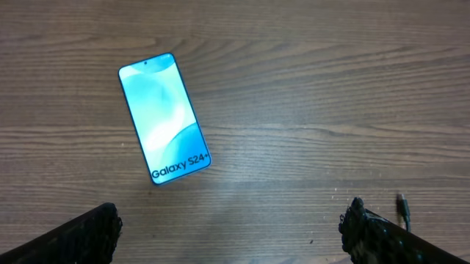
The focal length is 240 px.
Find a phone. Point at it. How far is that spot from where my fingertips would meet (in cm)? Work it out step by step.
Where the fingertips would meet: pixel (233, 216), depth ≈ 9.5 cm
Phone: pixel (164, 118), depth ≈ 29.2 cm
Forward = object depth - fingertip depth = 29.2 - 9.5 = 19.7 cm
Right of the fingertips ≈ -8.5 cm
Down from the fingertips ≈ -5.1 cm
Total distance = sqrt(forward^2 + right^2 + down^2) = sqrt(19.7^2 + (-8.5)^2 + (-5.1)^2) = 22.1 cm
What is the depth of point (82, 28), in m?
0.314
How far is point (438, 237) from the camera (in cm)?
30.1
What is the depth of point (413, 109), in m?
0.330
